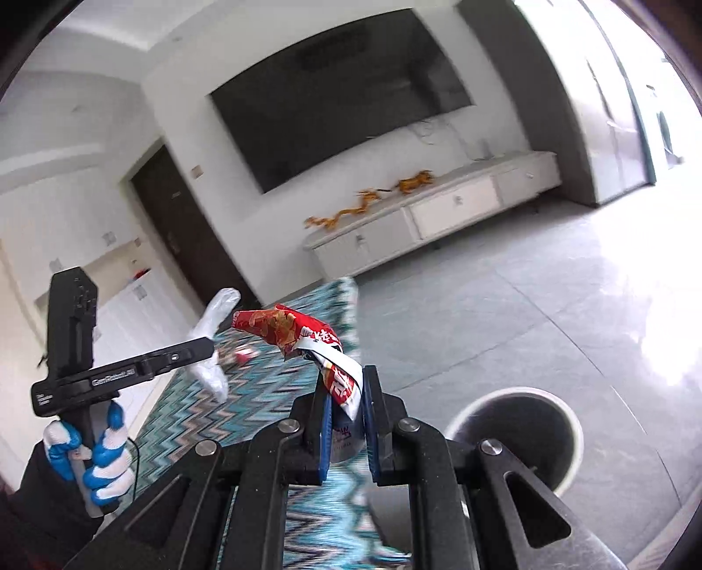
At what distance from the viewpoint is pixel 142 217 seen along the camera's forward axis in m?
2.148

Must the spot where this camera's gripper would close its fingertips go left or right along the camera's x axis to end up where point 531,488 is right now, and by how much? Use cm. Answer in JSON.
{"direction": "right", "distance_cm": 4.7}

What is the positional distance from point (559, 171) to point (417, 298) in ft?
4.698

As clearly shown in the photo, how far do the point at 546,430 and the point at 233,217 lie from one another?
1993 mm

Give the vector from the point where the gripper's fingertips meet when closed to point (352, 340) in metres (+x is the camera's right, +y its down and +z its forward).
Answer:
(0.008, 0.018, 0.291)

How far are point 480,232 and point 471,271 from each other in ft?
1.551

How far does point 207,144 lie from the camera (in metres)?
1.461

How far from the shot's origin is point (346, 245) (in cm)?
154.6

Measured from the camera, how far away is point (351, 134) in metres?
1.450

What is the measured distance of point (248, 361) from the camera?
52.3cm

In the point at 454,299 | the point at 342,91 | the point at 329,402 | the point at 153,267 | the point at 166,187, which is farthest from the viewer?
the point at 153,267

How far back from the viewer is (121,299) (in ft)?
5.879

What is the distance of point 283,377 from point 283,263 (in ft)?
5.147

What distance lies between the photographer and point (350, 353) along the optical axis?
1.292 ft

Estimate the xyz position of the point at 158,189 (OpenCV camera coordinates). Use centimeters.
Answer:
(-194.6, -119.6, 210.4)

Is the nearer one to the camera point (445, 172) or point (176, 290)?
point (445, 172)

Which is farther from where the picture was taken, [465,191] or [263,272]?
[263,272]

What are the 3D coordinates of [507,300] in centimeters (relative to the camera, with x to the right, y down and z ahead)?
(66.7, -2.2, 98.5)

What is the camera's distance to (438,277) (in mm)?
1387

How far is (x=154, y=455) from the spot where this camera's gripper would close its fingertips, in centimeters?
53.9

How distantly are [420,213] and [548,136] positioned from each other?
1.161m

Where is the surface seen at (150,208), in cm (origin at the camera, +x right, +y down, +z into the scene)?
(-210.2, -103.8, 219.6)

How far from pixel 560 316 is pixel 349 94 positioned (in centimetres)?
165.6

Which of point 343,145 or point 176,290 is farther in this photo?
point 176,290

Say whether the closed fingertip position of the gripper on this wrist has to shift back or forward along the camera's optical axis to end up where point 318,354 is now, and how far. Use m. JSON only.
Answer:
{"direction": "back", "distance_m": 0.024}

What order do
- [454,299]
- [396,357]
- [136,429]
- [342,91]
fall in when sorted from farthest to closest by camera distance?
[136,429] > [342,91] > [454,299] > [396,357]

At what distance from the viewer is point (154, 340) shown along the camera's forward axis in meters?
2.027
